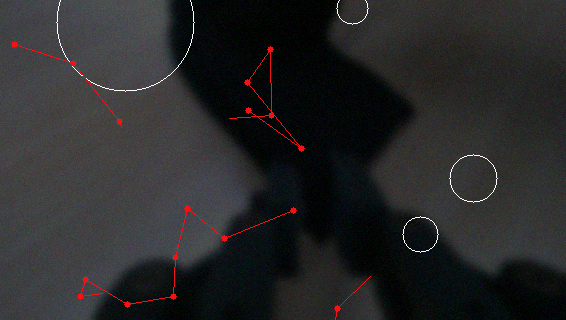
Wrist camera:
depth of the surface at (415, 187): By my estimate, the surface at (415, 187) is 14.2 cm from the camera.
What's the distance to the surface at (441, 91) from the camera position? The estimated depth of the surface at (441, 91) from the camera is 17.5 cm.
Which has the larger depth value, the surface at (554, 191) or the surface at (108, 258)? Ranking the surface at (554, 191) and the surface at (108, 258) by depth, the farther comes out as the surface at (554, 191).
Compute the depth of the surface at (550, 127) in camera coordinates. The camera is separated from the surface at (550, 127) by 17.1 cm.
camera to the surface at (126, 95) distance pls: From the viewpoint of this photo, the surface at (126, 95) is 14.9 cm away.
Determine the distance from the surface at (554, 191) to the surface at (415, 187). A string stretched from the surface at (554, 191) to the surface at (415, 187) would measure 7.7 cm.
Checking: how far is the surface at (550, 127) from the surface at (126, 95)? In the real scene, the surface at (550, 127) and the surface at (126, 95) are separated by 24.2 cm, point to point.
